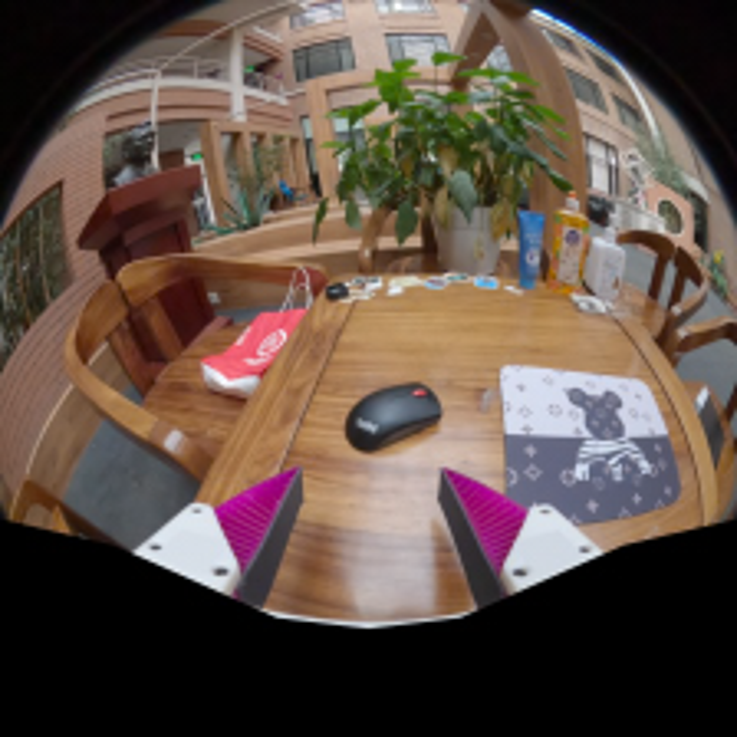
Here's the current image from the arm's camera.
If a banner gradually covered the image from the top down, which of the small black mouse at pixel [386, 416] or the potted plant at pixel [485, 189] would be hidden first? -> the potted plant
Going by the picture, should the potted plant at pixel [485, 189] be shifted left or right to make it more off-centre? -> right
